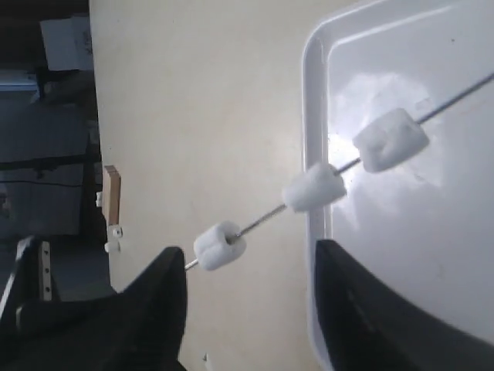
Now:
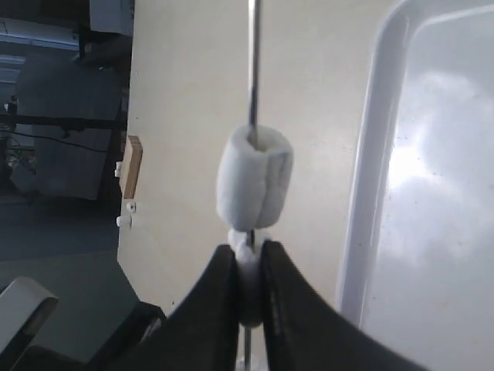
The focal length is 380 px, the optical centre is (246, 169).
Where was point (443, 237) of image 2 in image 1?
[372, 203]
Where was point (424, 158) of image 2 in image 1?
[350, 146]
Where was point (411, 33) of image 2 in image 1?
[326, 52]
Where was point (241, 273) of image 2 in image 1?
on the gripper
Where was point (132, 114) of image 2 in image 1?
[105, 145]
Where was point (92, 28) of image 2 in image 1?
[50, 68]
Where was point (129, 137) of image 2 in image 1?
[105, 167]
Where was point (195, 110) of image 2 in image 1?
[166, 134]
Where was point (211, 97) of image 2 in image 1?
[179, 119]
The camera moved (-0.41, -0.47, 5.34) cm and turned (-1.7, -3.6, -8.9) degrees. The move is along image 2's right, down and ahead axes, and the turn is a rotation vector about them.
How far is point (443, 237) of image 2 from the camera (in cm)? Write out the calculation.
In image 1: (372, 203)
Lens distortion: small
Without the rotation = (372, 203) rotated by (1.7, 3.6, 8.9) degrees = (392, 214)
Shift in x = 392 - 443 = -51 px
Pixels from centre = 392 - 246 = 146 px
Depth = (focal length * move right - pixels from centre * move ahead) / shift = (380 * (-0.41) - 146 * 5.34) / (-51) = (-155.8 - 779.64) / (-51) = -935.44 / (-51) = 18.3 cm
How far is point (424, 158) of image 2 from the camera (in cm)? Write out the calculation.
In image 1: (350, 146)
Lens distortion: small
Without the rotation = (350, 146) rotated by (1.7, 3.6, 8.9) degrees = (380, 153)
Shift in x = 380 - 424 = -44 px
Pixels from centre = 380 - 246 = 134 px
Depth = (focal length * move right - pixels from centre * move ahead) / shift = (380 * (-0.41) - 134 * 5.34) / (-44) = (-155.8 - 715.56) / (-44) = -871.36 / (-44) = 19.8 cm
